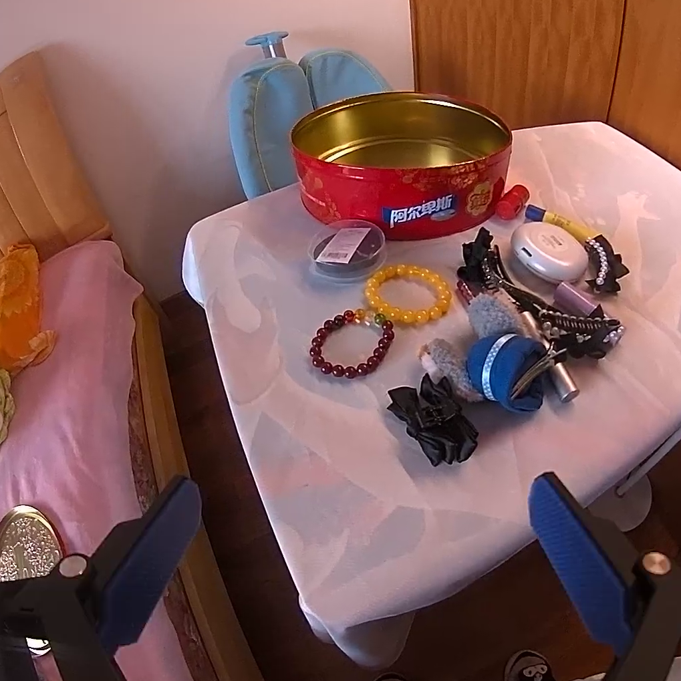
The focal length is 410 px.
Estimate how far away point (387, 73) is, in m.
1.083
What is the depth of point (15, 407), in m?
0.633
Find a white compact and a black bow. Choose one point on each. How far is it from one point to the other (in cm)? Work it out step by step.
White compact: at (547, 248), depth ≈ 35.7 cm
Black bow: at (432, 414), depth ≈ 27.7 cm
Difference in the image plane ≈ 19.6 cm
Depth difference = 35.7 - 27.7 = 8.0 cm
Distance = √(difference in the image plane² + depth difference²) = √(19.6² + 8.0²) = 21.2 cm
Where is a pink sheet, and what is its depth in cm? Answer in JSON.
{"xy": [64, 454], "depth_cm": 55.4}
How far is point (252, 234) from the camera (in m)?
0.458
